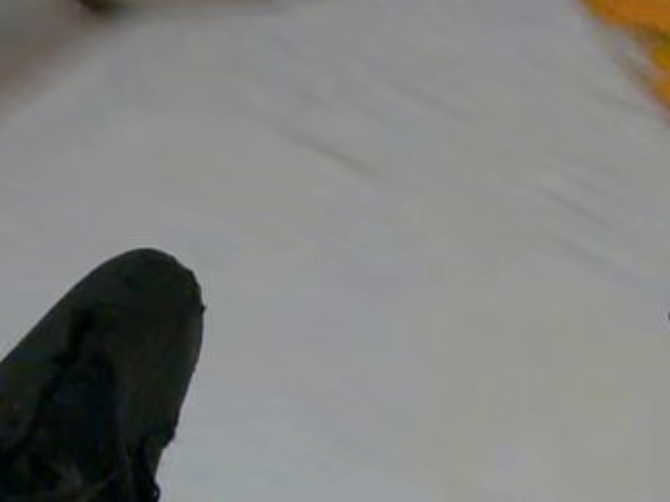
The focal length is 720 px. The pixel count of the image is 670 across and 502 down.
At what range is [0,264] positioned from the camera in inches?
21.73

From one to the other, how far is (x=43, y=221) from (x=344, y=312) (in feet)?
0.974

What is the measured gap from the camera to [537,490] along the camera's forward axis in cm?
31.3

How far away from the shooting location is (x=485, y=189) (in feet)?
1.713

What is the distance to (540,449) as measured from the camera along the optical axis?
330 millimetres

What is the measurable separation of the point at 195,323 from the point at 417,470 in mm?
255

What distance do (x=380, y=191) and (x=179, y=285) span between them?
0.451m

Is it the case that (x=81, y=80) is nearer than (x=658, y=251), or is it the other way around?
(x=658, y=251)

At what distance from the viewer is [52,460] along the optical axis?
6.5cm

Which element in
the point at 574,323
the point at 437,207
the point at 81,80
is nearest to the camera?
the point at 574,323

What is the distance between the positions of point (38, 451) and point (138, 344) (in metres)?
0.020

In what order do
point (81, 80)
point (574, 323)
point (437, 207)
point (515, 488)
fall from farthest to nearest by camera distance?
point (81, 80)
point (437, 207)
point (574, 323)
point (515, 488)

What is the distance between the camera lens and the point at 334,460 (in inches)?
13.66

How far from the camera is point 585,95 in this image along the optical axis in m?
0.620

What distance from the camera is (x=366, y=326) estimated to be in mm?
421

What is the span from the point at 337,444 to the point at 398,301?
0.108 m

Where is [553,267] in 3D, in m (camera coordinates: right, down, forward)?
(0.133, 0.011, 0.434)

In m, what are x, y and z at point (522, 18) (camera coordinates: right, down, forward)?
(0.215, -0.265, 0.805)

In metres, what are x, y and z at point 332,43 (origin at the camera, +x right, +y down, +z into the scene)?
(-0.002, -0.244, 0.846)

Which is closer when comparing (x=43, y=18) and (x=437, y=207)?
(x=437, y=207)

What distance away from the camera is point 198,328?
10.4cm

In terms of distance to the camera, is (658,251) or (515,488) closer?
(515,488)
